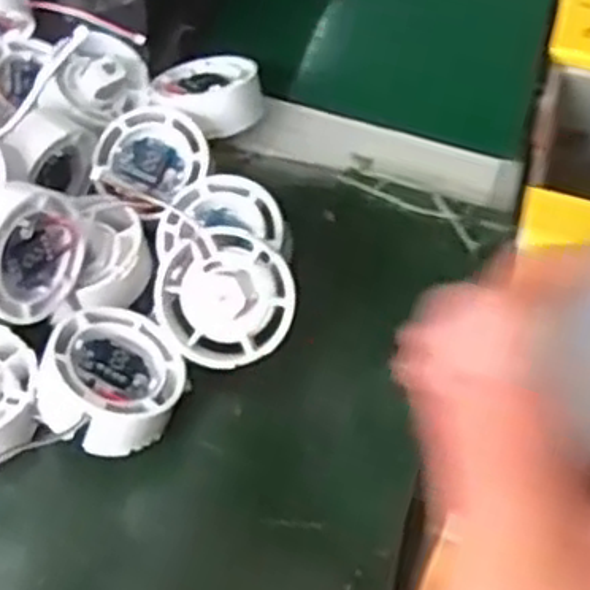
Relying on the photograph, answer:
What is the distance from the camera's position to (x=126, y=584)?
14.56 inches

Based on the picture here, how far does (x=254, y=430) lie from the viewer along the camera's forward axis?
1.325 ft

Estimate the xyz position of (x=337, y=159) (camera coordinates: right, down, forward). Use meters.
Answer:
(0.020, -0.069, 0.504)

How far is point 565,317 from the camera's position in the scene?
17.9 cm

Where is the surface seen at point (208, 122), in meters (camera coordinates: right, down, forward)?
(-0.041, -0.081, 0.456)

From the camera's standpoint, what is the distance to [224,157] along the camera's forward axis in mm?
480

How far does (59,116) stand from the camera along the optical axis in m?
0.446

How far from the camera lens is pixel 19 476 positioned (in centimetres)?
38.5

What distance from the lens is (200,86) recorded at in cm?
47.7

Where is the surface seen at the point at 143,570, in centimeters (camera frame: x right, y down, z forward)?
(-5.7, 10.0, 37.3)

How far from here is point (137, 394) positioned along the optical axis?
379mm

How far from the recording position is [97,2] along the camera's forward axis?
0.465 meters

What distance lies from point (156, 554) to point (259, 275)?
0.371 feet
